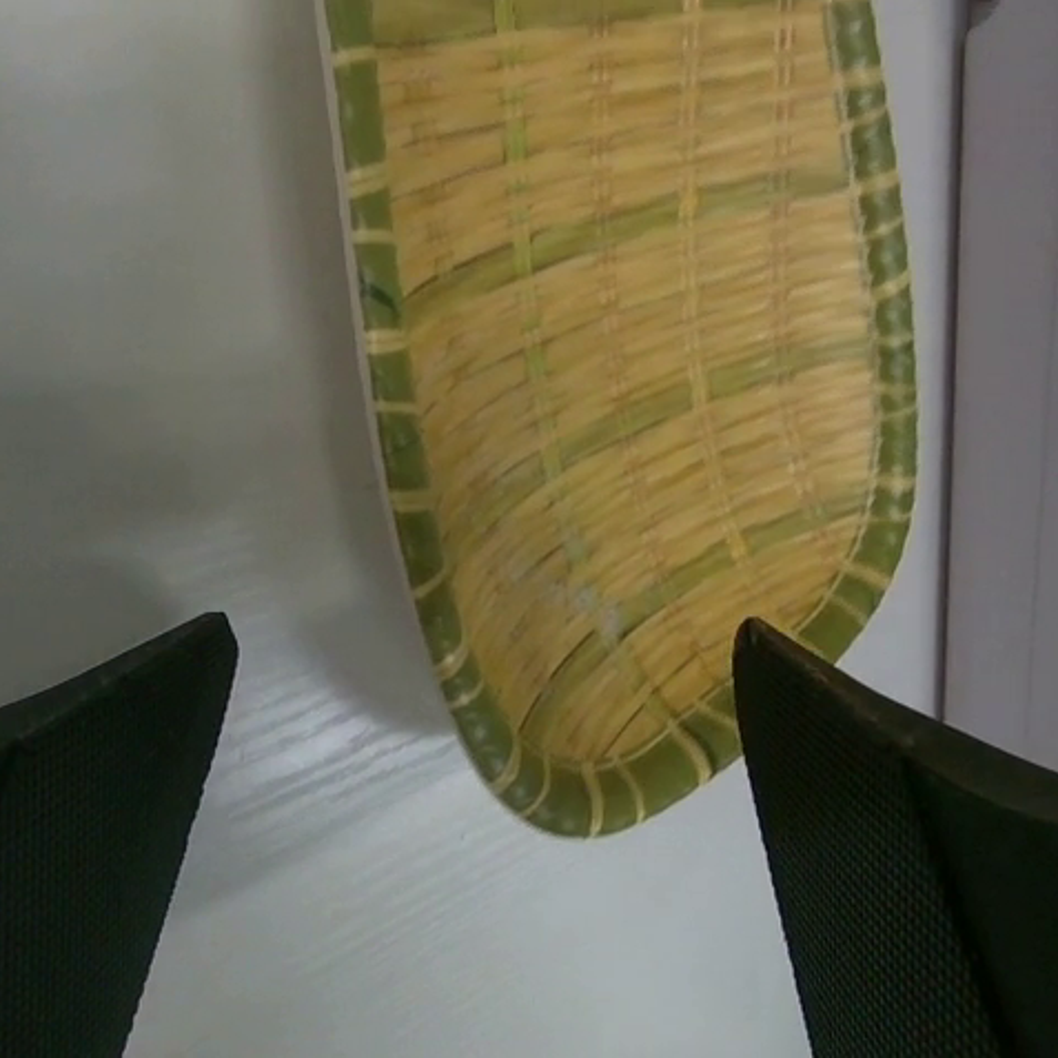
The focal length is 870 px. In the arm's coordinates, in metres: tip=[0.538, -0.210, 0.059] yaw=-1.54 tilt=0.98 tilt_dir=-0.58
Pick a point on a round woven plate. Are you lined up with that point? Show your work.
Round woven plate: at (628, 236)
Going straight down, the gripper lands at: (458, 625)
Gap right in the picture ≈ 0.061 m
Gap up in the picture ≈ 0.077 m
Picture right, in the arm's axes = (cos(yaw), sin(yaw)) = (cos(-1.54), sin(-1.54)) = (0.031, -1.000)
Picture up, in the arm's axes = (-sin(yaw), cos(yaw)) = (1.000, 0.031)
Move = gap right × picture right + gap up × picture up = 0.061 × (0.031, -1.000) + 0.077 × (1.000, 0.031) = (0.079, -0.059) m
New position = tip + move = (0.538, -0.210) + (0.079, -0.059) = (0.617, -0.269) m
Length of the move = √(0.079² + (-0.059)²) = 0.099 m
Lined up (within 0.02 m)? 0.099 ≥ 0.02, so no
